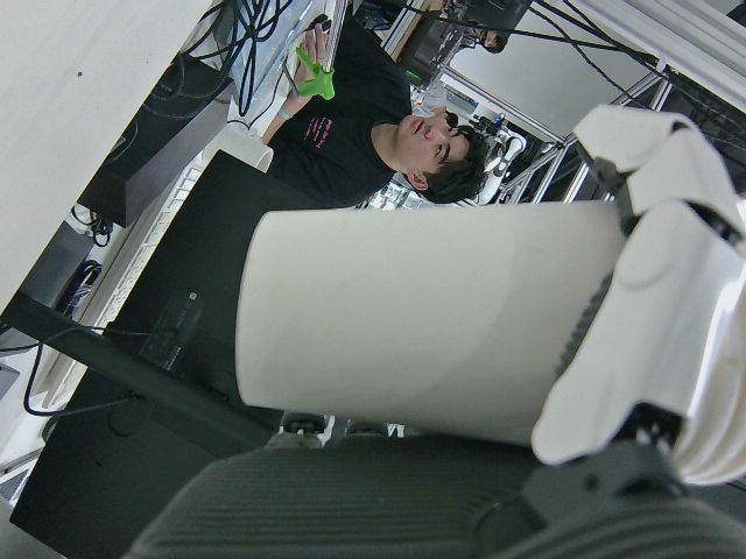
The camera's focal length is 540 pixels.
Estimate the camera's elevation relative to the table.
0.25 m.
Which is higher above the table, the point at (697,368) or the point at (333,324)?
The point at (697,368).
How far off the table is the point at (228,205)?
0.07 m.
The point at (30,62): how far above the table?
0.00 m.
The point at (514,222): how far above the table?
0.27 m.
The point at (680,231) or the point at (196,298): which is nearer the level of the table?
The point at (196,298).
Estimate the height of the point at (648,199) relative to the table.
0.28 m.
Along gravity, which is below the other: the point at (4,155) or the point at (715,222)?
The point at (4,155).
